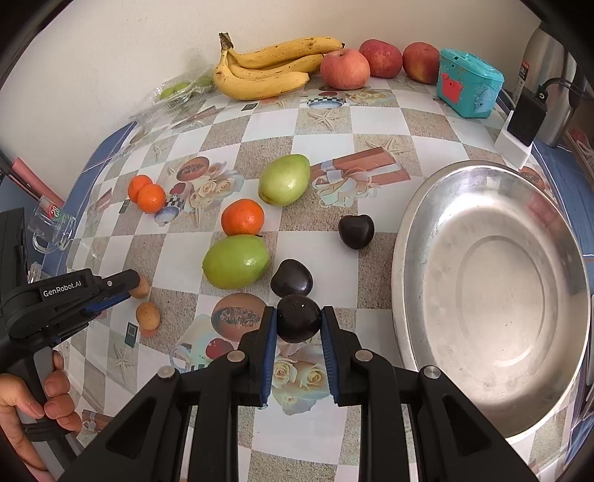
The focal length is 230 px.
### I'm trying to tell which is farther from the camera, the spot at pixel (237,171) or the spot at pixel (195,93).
spot at pixel (195,93)

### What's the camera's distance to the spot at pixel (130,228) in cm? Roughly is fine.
24

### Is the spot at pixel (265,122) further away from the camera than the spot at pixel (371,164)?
Yes.

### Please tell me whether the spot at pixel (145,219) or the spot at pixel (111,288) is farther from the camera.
spot at pixel (145,219)

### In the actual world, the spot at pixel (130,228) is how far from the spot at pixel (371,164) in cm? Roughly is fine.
30

